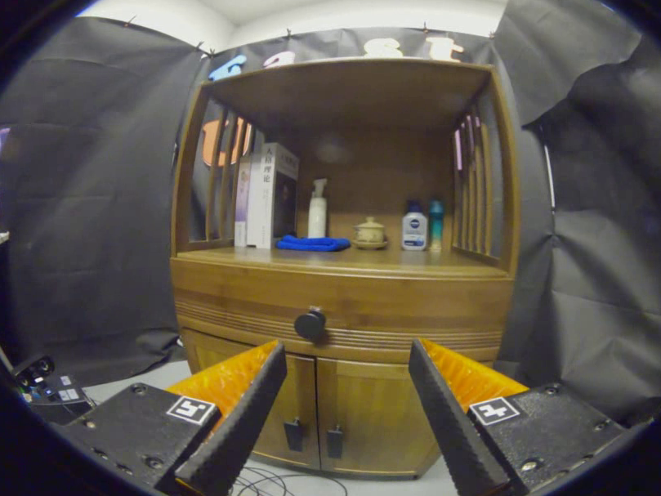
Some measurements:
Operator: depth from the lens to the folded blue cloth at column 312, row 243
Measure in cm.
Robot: 57 centimeters.
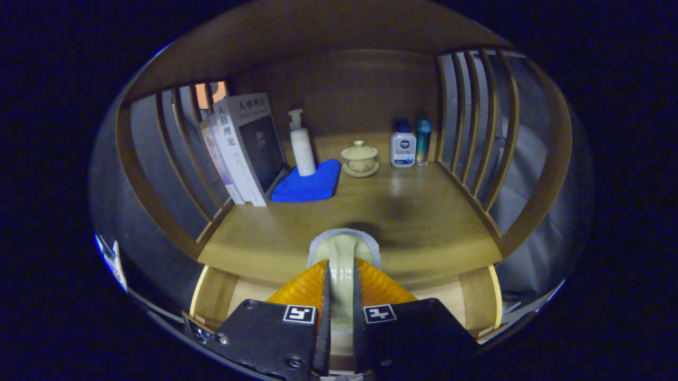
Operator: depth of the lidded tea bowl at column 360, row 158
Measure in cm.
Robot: 36 centimeters.
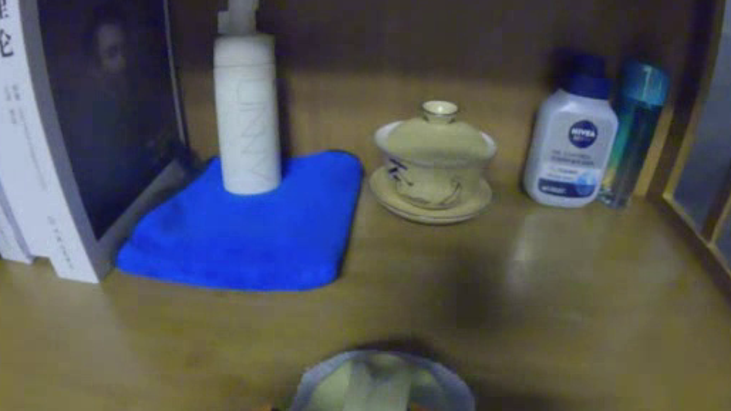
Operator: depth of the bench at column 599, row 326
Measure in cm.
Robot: 23 centimeters.
